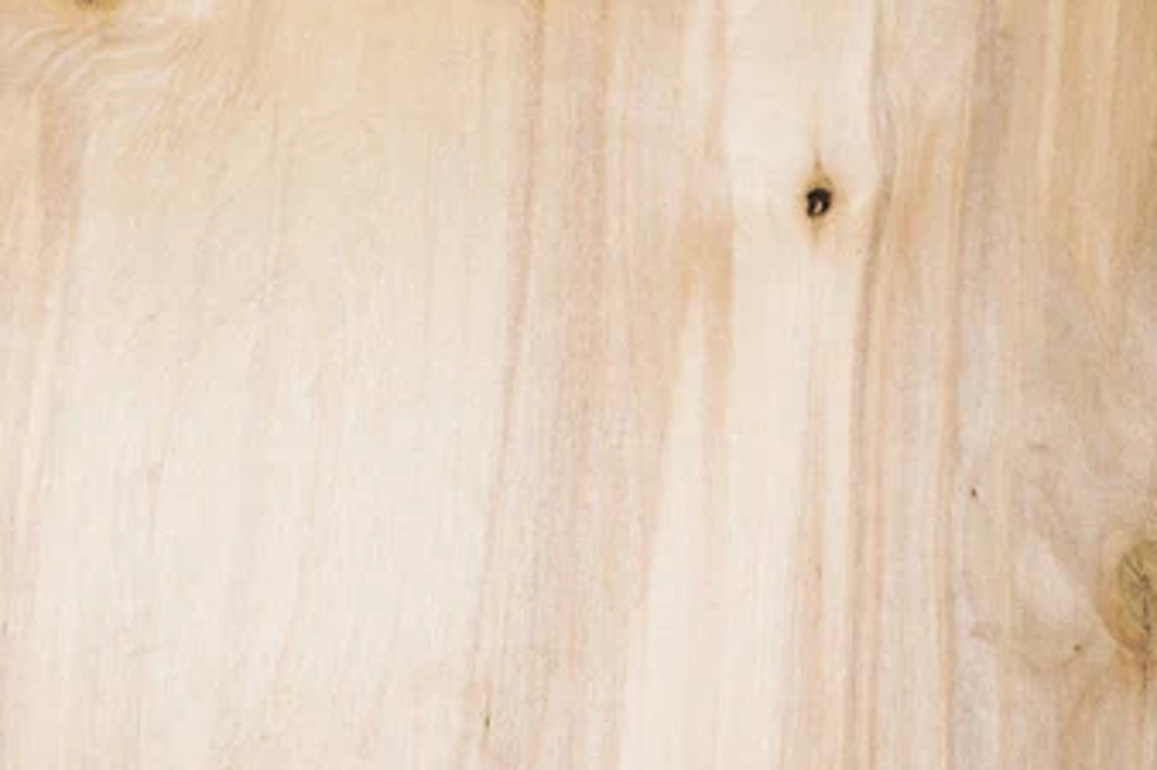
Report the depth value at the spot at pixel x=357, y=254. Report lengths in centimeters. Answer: 80.6 centimeters.
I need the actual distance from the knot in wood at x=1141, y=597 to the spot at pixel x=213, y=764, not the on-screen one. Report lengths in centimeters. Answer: 23.3 centimeters.
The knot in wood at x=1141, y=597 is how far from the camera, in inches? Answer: 30.9 inches.
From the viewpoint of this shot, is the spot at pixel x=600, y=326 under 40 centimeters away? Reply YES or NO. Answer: NO.
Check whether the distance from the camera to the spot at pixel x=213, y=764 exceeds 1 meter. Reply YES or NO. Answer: NO.
